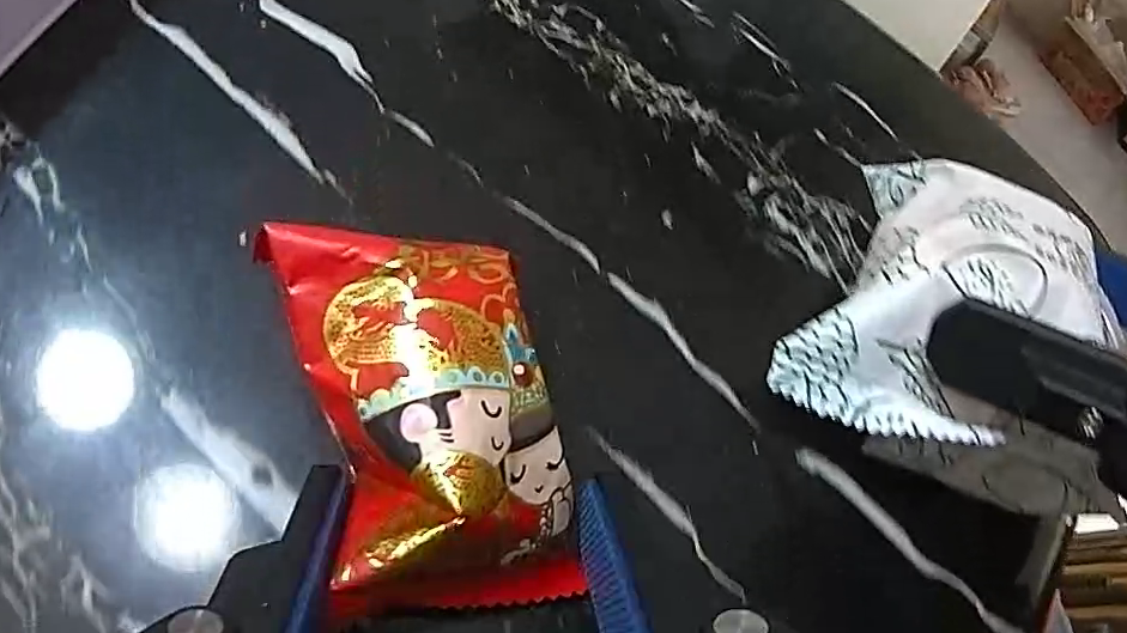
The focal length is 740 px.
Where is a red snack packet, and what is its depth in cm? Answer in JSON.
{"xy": [412, 338], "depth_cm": 10.8}
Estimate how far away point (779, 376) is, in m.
0.136
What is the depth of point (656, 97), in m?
0.192
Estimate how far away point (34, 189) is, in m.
0.151
